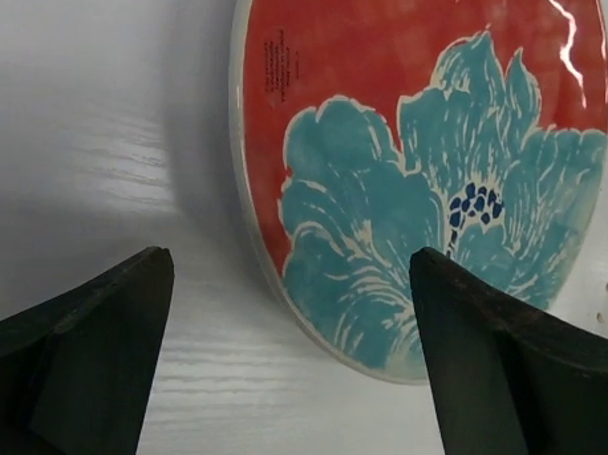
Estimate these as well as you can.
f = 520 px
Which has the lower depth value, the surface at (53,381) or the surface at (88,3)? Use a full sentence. Comparing how far the surface at (53,381) and the surface at (88,3) are from the camera, the nearer is the surface at (53,381).
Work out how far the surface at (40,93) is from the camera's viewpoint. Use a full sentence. Looking through the camera, the surface at (40,93) is about 0.136 meters away.
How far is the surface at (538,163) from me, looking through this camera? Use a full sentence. The surface at (538,163) sits 0.252 meters from the camera.
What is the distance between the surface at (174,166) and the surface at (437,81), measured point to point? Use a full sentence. The surface at (174,166) and the surface at (437,81) sit about 0.113 meters from each other.
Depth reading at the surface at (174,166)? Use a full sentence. The scene depth at the surface at (174,166) is 0.160 meters.
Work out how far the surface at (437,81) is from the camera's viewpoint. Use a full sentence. The distance between the lens and the surface at (437,81) is 0.208 meters.
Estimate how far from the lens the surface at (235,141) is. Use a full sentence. The estimated depth of the surface at (235,141) from the camera is 0.143 meters.
